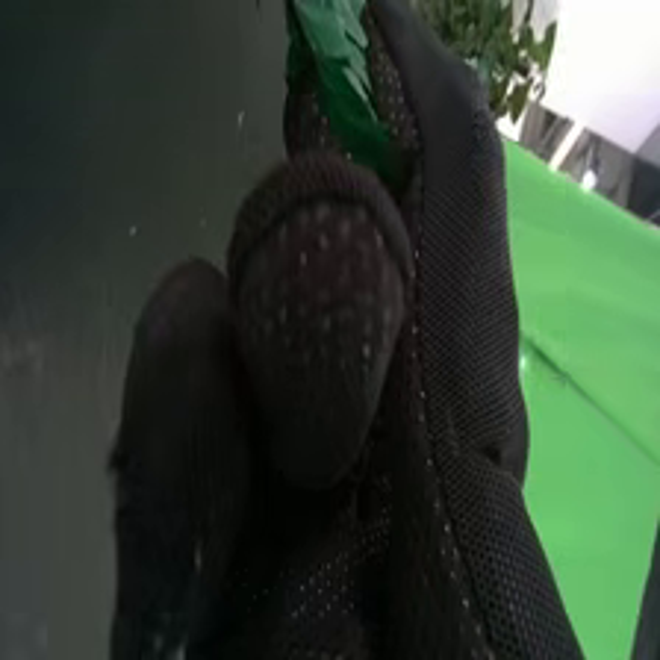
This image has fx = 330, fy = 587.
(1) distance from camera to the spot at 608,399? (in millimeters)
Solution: About 1190 mm
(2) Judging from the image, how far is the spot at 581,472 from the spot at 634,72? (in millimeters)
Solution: About 2960 mm
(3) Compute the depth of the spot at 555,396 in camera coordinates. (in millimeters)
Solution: About 1225 mm
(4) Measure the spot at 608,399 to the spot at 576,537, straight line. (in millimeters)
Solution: About 305 mm
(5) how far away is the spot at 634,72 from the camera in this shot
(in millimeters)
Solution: About 2944 mm
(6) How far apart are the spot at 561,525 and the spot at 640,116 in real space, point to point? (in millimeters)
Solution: About 3234 mm
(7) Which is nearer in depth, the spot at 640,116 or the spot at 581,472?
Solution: The spot at 581,472
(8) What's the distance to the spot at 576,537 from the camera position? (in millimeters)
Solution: About 1176 mm
